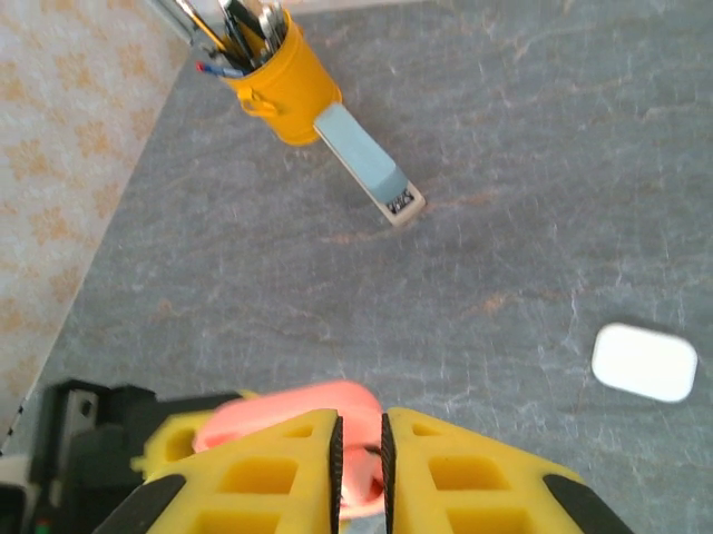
Under 3 inches from the camera, the pink case at [279, 409]? Format: JSON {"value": false}
What distance is point [594, 162] from the camera at? (Unit: inches) Format: JSON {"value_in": 14.5}
Camera distance of the white case at [644, 362]? (Unit: inches) Format: JSON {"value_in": 11.5}
From where the camera sits, does point [304, 21] lie nearer than point [574, 431]? Format: JSON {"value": false}
